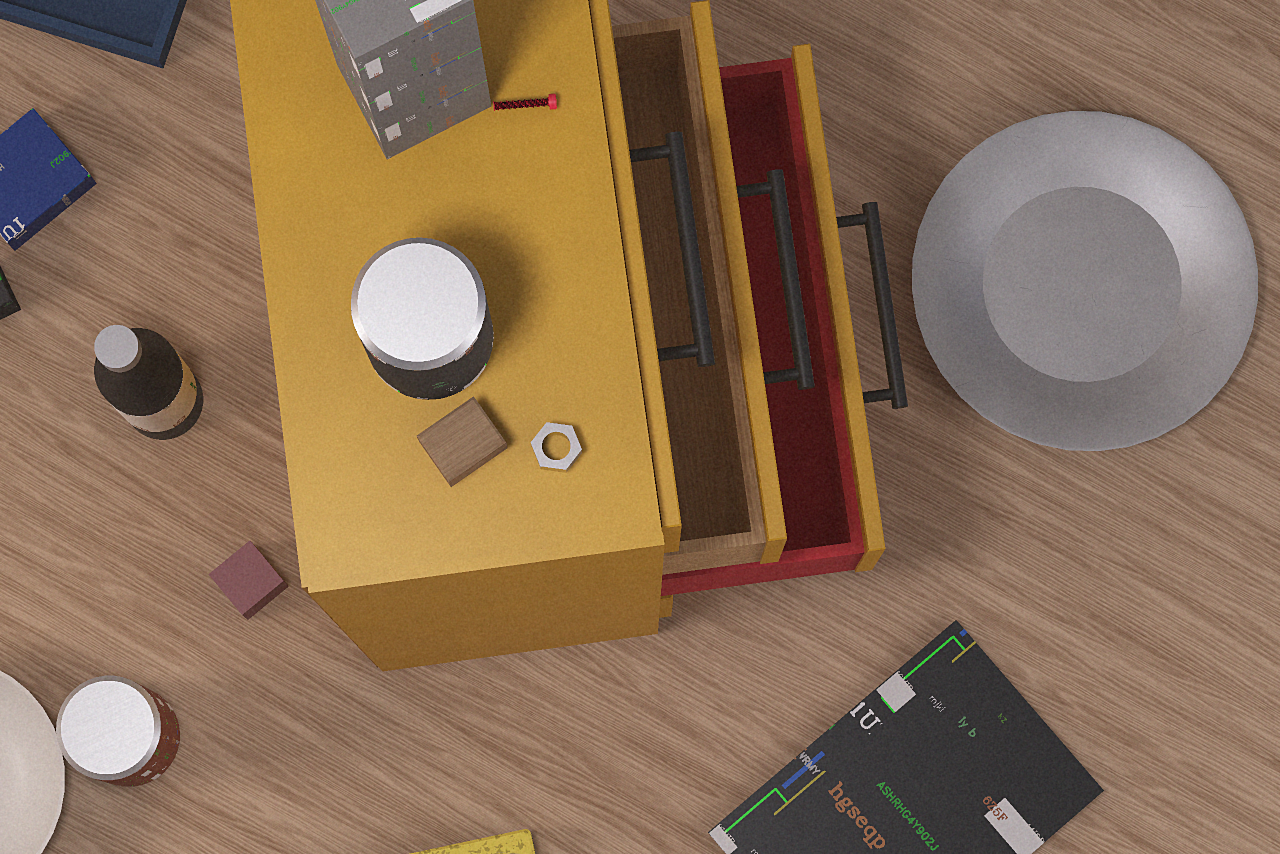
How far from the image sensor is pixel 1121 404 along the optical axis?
2.50m

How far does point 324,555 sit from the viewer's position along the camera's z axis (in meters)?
1.92

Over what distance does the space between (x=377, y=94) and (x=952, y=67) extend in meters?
0.83

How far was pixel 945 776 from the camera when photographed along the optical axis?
2460mm

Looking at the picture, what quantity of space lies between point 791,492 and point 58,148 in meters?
0.62

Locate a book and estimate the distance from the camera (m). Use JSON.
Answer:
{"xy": [921, 770], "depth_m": 2.461}

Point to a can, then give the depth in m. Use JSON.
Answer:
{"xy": [117, 731], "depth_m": 2.364}

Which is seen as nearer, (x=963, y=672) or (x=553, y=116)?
(x=553, y=116)

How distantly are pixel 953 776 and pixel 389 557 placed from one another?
68.1 centimetres

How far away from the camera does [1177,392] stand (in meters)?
2.50

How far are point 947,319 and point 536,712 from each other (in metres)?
0.42

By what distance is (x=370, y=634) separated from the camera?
219.9cm

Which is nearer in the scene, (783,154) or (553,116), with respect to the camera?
(553,116)

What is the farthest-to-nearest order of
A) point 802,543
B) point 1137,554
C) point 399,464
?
point 1137,554, point 802,543, point 399,464

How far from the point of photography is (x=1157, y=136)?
2.52 meters

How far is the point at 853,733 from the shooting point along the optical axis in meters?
2.46

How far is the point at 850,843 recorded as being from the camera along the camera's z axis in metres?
2.45

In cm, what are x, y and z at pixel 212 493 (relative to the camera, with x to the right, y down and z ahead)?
(-31.9, 5.0, 250.0)

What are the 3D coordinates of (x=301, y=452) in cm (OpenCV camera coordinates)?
(-19.5, 1.5, 193.0)
